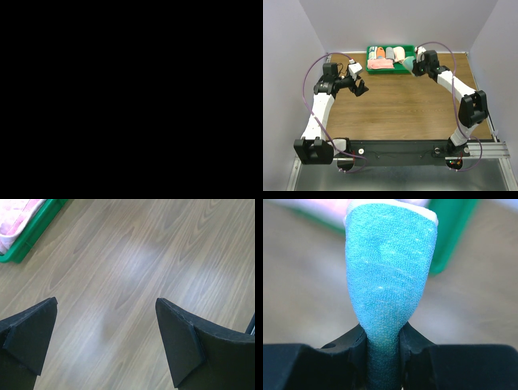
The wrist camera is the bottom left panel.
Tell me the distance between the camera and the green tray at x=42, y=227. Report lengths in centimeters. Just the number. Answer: 41.3
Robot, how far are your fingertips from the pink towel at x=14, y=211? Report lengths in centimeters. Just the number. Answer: 32.1
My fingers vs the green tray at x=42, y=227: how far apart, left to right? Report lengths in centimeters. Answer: 15.5 left
